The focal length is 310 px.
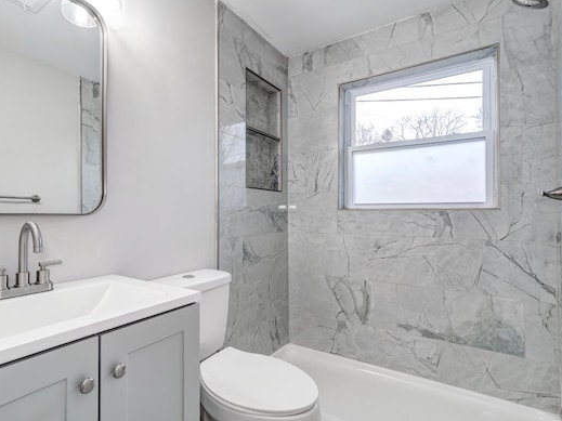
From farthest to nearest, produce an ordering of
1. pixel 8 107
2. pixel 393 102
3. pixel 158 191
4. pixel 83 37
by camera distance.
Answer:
pixel 393 102 → pixel 158 191 → pixel 83 37 → pixel 8 107

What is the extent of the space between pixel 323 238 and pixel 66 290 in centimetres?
165

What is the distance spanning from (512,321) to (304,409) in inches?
51.2

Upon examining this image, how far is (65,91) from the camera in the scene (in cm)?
104

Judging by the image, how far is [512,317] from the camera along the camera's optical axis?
1726mm

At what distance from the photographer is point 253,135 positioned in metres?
2.15

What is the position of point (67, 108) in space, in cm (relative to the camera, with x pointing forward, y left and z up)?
(104, 76, 36)

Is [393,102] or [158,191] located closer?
[158,191]

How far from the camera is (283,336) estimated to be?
2291 millimetres

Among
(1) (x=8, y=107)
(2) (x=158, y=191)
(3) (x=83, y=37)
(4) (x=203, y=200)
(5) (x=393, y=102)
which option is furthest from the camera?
(5) (x=393, y=102)

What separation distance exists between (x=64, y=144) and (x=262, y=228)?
1.27m

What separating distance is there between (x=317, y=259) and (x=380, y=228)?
491 millimetres

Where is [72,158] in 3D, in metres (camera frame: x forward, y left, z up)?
(1.05, 0.75, 0.19)

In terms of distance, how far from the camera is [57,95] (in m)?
1.02

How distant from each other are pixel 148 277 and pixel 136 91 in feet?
2.65

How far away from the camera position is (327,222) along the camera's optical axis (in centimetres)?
225

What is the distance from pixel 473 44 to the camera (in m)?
1.83

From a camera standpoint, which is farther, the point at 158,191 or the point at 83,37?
the point at 158,191

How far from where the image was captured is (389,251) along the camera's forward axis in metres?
2.03

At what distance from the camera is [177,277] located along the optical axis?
1378mm

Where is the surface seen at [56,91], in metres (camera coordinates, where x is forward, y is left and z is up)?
(1.02, 0.78, 0.41)

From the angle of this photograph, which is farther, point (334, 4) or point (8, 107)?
point (334, 4)

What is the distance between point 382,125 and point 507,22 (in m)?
0.79
